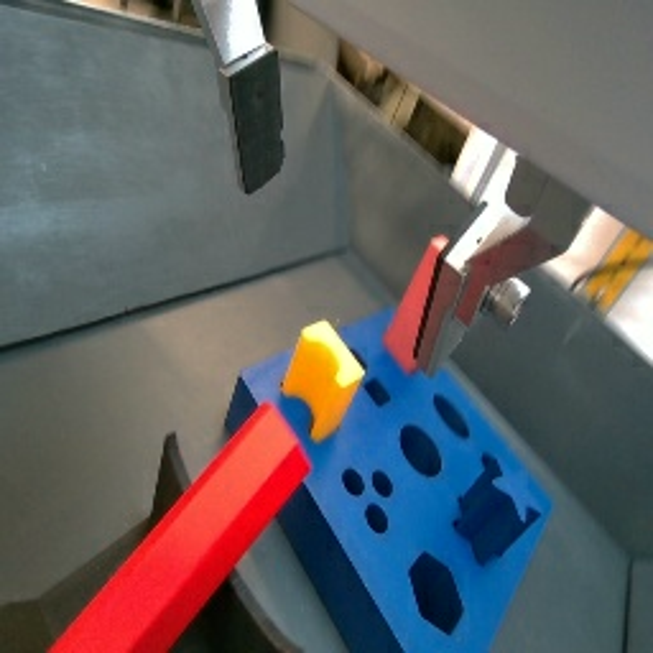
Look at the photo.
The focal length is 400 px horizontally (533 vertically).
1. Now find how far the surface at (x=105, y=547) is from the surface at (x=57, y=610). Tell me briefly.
Looks like 3.8 cm.
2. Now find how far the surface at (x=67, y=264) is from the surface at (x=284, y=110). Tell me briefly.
Looks like 32.2 cm.
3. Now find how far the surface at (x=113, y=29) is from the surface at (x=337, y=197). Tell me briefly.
Looks like 33.8 cm.
